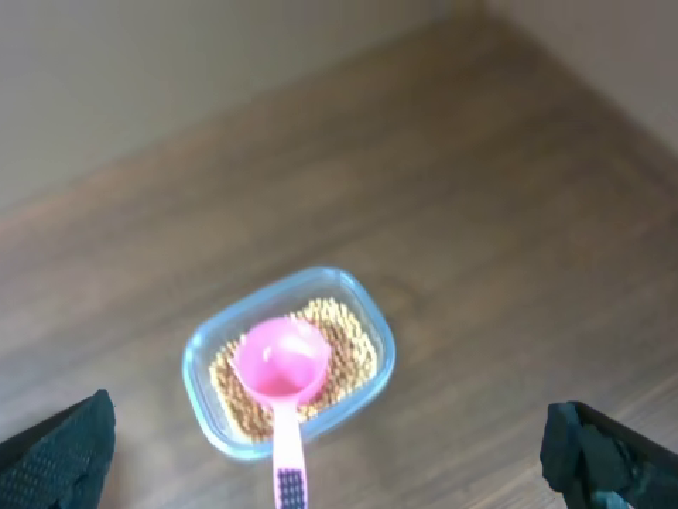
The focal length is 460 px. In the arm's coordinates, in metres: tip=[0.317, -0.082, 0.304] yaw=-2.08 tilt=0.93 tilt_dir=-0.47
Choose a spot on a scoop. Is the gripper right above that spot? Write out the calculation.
Scoop: at (281, 358)
Where the gripper would land: (358, 483)
Gap right in the image ~ -0.062 m
Gap up in the image ~ 0.093 m
Image right, in the arm's axes = (cos(yaw), sin(yaw)) = (cos(-2.08), sin(-2.08)) = (-0.487, -0.873)
Image up, in the arm's axes = (-sin(yaw), cos(yaw)) = (0.873, -0.487)
Move = gap right * image right + gap up * image up = -0.062 * (-0.487, -0.873) + 0.093 * (0.873, -0.487) = (0.111, 0.009) m
New position = tip + move = (0.317, -0.082) + (0.111, 0.009) = (0.428, -0.073) m
Length of the move = sqrt(0.111**2 + 0.009**2) = 0.111 m
Lined up (within 0.02 m)? 0.111 >= 0.02, so no
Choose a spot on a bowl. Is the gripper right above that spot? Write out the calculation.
Bowl: at (319, 282)
Where the gripper would land: (358, 483)
Gap right in the image ~ -0.029 m
Gap up in the image ~ 0.153 m
Image right, in the arm's axes = (cos(yaw), sin(yaw)) = (cos(-2.08), sin(-2.08)) = (-0.487, -0.873)
Image up, in the arm's axes = (-sin(yaw), cos(yaw)) = (0.873, -0.487)
Move = gap right * image right + gap up * image up = -0.029 * (-0.487, -0.873) + 0.153 * (0.873, -0.487) = (0.148, -0.049) m
New position = tip + move = (0.317, -0.082) + (0.148, -0.049) = (0.465, -0.131) m
Length of the move = sqrt(0.148**2 + (-0.049)**2) = 0.156 m
Lined up (within 0.02 m)? 0.156 >= 0.02, so no
